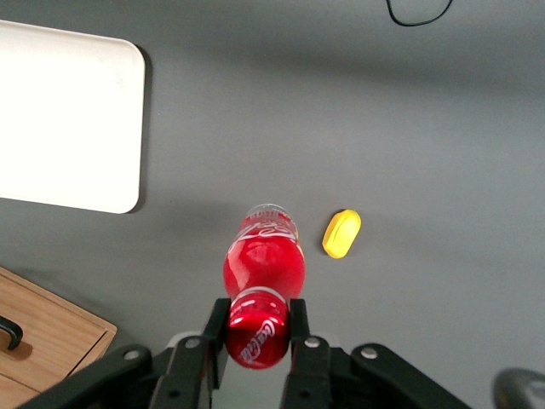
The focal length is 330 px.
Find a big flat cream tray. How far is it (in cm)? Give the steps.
Position in the image: (64, 118)
Opposite edges: (65, 206), (73, 33)
Size in the image = √((73 - 65)² + (206 - 33)²) = 173 px
True size ≈ 26.7 cm
Distance from the camera = focal length · true size / size in the image = 330 · 26.7 / 173 = 50.9 cm
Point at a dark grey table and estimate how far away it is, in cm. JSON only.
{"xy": [426, 128], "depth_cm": 51.6}
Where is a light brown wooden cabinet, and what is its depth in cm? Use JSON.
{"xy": [43, 344], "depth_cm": 48.3}
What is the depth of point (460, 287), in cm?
58.1
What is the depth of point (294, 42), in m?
0.484
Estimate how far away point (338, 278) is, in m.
0.574
